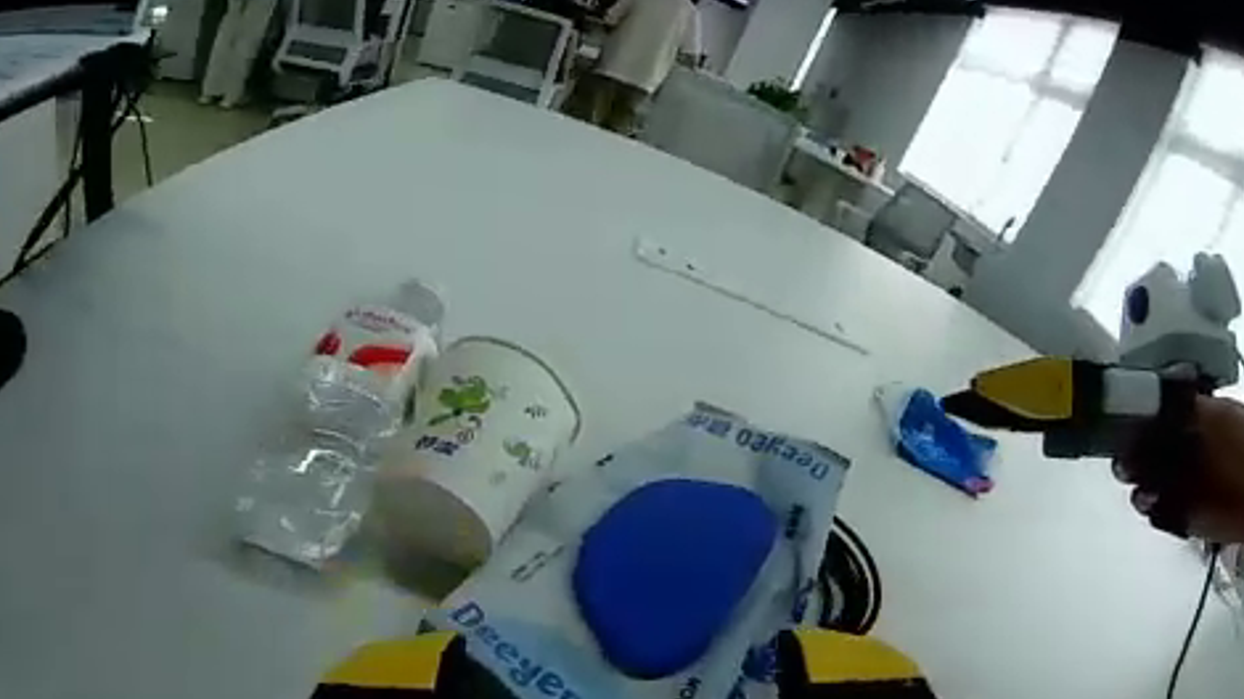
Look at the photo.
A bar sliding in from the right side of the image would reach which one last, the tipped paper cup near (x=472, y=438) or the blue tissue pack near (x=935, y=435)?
the tipped paper cup
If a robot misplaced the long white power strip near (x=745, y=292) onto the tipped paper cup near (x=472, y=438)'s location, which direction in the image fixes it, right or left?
right
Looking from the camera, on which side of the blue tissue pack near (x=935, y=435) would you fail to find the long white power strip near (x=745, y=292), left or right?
right
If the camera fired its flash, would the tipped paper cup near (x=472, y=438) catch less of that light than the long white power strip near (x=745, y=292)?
no
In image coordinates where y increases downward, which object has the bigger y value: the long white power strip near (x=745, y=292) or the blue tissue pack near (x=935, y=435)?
the blue tissue pack
